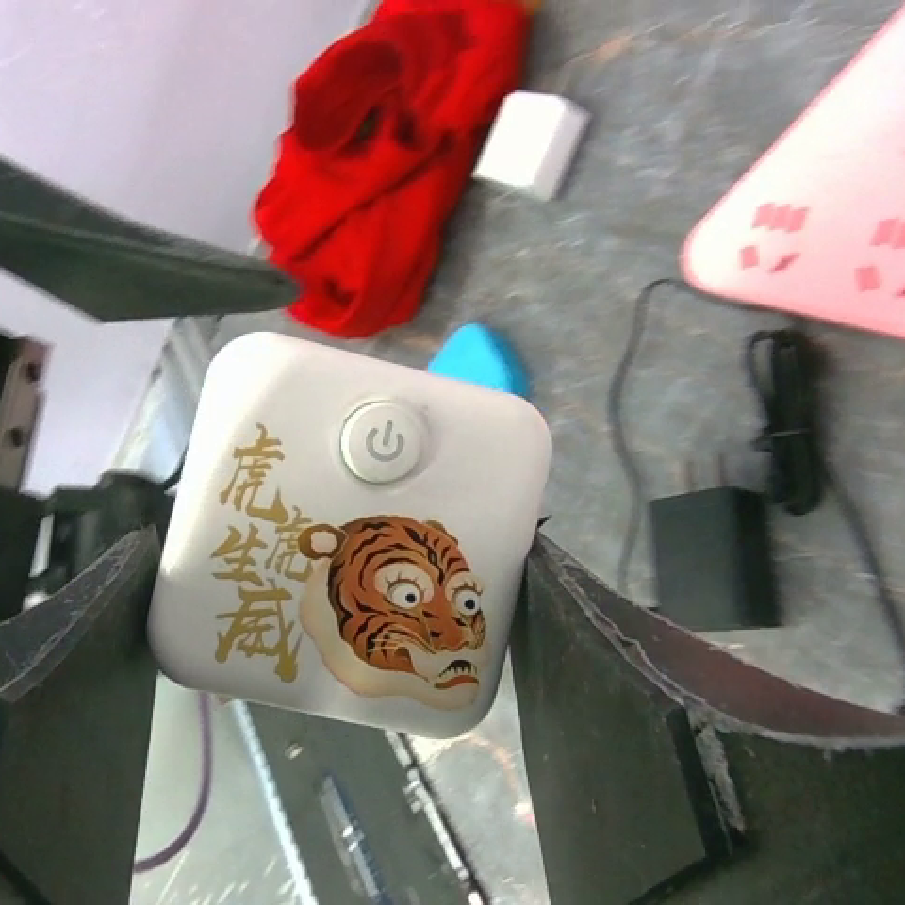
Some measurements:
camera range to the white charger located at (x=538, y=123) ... 15.3 in
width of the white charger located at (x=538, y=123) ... 1.7 in
